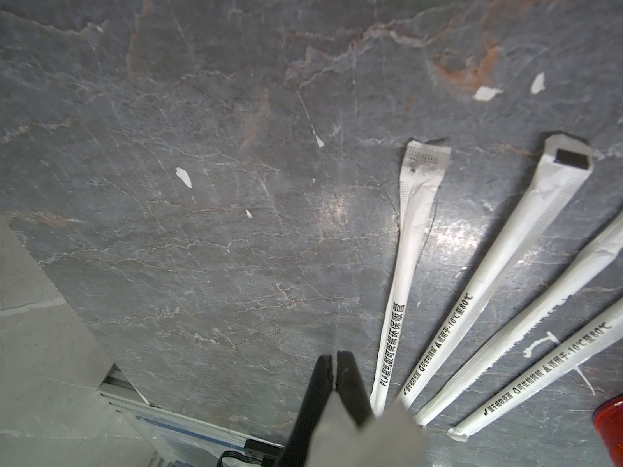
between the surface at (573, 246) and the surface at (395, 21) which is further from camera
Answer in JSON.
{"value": "surface at (573, 246)"}
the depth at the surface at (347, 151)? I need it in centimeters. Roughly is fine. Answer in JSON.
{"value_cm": 10}
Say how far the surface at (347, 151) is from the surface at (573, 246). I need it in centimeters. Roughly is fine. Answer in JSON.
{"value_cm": 10}
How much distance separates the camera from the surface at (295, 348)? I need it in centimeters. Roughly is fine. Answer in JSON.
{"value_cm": 20}
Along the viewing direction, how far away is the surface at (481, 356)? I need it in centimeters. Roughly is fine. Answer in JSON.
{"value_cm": 15}
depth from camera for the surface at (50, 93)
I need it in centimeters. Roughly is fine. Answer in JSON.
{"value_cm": 12}
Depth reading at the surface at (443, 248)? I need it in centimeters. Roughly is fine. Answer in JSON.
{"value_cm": 12}
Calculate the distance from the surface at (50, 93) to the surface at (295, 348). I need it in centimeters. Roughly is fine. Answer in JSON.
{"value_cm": 19}
